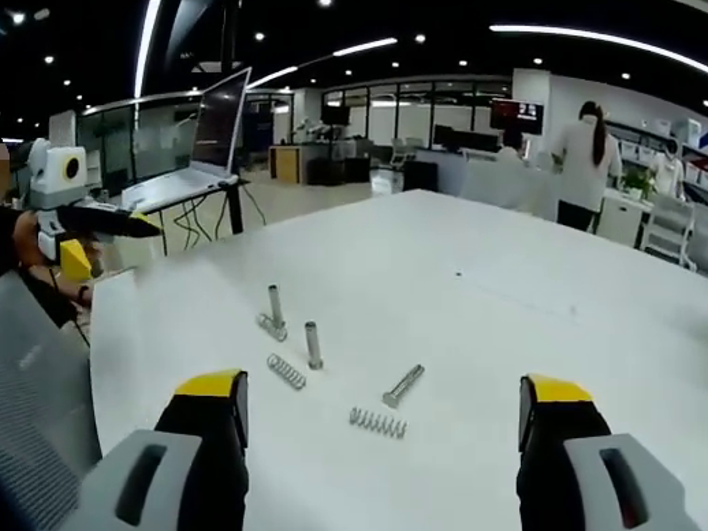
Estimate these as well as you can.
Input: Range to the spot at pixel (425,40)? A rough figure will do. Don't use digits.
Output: Three hundred seventy-eight centimetres.
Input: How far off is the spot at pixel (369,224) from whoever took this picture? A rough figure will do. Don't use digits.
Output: Seventy-five centimetres.
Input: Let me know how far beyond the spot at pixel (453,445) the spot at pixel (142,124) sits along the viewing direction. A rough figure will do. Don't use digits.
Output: Four hundred fourteen centimetres.
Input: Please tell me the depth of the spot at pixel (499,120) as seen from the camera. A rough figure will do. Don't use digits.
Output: Two hundred sixty-nine centimetres.
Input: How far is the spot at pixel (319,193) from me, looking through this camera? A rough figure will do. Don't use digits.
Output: Four hundred seventy-one centimetres.
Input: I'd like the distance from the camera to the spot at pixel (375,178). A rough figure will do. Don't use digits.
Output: Five hundred eighty-one centimetres.
